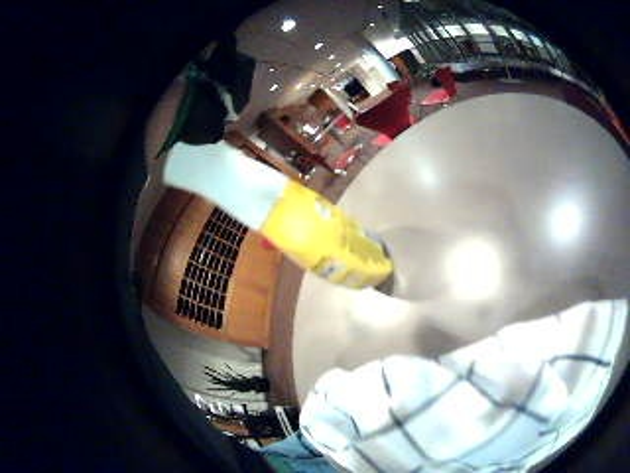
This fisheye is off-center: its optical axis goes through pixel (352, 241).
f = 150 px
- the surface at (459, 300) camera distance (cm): 12.3
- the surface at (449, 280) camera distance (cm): 14.0
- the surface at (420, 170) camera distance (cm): 24.8
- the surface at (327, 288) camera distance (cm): 27.2
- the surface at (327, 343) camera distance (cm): 21.4
